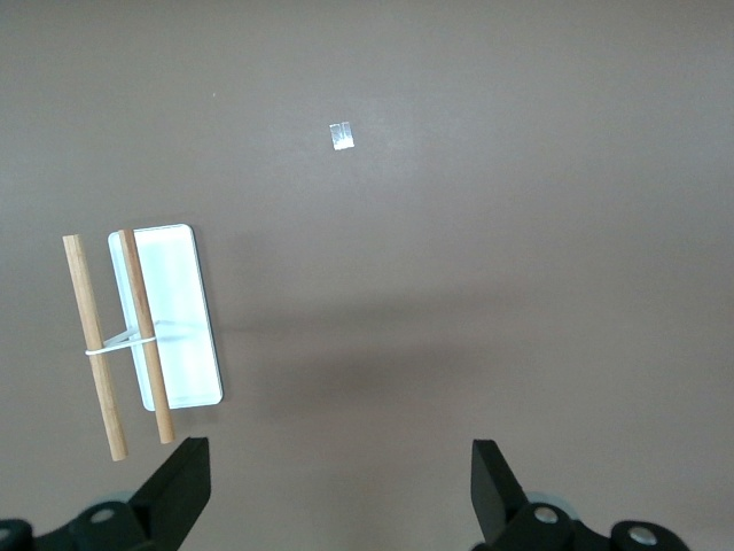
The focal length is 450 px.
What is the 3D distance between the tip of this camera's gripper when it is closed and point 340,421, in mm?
450

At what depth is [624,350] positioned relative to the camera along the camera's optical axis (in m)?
0.58

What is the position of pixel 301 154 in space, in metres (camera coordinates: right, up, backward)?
(-0.085, 0.153, -0.540)

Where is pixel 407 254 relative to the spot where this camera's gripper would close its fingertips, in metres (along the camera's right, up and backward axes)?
(0.057, 0.095, -0.395)

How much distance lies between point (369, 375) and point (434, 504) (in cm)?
20.8

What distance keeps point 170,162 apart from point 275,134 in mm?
135

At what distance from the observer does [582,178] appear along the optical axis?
542mm

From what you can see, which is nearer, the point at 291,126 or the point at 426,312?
the point at 291,126

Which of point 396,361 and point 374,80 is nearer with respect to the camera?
point 374,80

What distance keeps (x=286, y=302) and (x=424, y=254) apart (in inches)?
7.35

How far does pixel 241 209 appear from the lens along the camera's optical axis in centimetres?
55.1

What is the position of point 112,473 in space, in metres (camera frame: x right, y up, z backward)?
(-0.357, -0.267, -0.610)

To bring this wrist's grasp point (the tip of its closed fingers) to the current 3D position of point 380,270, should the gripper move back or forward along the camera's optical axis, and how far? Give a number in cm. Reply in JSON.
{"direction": "forward", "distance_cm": 39.8}

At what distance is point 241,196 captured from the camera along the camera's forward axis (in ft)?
1.80

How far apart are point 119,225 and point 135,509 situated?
528 millimetres

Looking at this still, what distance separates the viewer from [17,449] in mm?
604

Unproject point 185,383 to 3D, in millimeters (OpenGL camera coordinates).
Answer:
(-244, -136, -583)

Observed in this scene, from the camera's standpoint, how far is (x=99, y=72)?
527 mm

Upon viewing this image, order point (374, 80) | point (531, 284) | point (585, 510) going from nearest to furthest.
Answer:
point (374, 80)
point (531, 284)
point (585, 510)

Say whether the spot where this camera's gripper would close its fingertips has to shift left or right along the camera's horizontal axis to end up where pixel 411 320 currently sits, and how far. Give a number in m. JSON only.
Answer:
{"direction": "right", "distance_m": 0.062}

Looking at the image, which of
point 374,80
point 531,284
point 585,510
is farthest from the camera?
point 585,510

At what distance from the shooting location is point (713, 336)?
572mm

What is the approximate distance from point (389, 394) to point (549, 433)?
0.22 meters

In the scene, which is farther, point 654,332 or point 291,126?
point 654,332

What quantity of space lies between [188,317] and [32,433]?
27.9cm

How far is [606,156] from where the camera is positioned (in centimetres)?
53.8

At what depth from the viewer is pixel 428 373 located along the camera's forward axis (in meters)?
0.58
